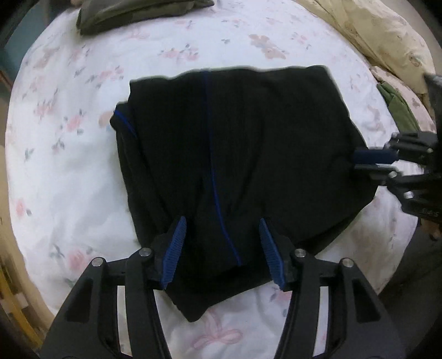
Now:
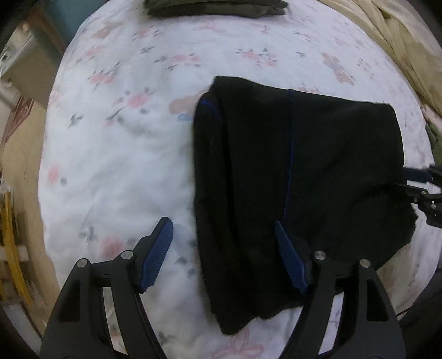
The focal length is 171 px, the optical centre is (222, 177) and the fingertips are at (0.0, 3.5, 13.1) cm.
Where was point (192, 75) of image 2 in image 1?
[117, 87]
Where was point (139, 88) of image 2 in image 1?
[75, 111]
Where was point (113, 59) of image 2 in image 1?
[52, 88]
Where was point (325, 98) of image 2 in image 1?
[238, 73]
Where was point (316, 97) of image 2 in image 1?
[228, 73]
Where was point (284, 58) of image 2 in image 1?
[206, 48]
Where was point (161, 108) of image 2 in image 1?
[93, 126]
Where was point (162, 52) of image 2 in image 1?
[91, 71]
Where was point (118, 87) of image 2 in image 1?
[58, 114]
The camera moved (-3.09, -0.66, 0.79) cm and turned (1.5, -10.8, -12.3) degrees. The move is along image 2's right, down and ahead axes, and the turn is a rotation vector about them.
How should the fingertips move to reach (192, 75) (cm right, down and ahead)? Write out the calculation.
Same point in image 1: (117, 87)
Lens distortion: too large to triangulate
Depth ≈ 14.8 cm
Right of the camera ≈ -3.0 cm
Down from the camera ≈ -10.3 cm
Offset = (right, down, depth) - fingertips = (-3.0, -10.3, 14.8) - (0.0, 3.5, 13.1) = (-3.0, -13.8, 1.7) cm
Between the fingers? no
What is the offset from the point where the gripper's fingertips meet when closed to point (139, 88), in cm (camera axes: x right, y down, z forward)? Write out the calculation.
Same point in image 1: (75, 111)
Lens distortion: too large to triangulate
Depth ≈ 14.0 cm
Right of the camera ≈ -8.3 cm
Down from the camera ≈ -9.0 cm
Offset = (right, down, depth) - fingertips = (-8.3, -9.0, 14.0) - (0.0, 3.5, 13.1) = (-8.3, -12.5, 0.9) cm
Between the fingers? no
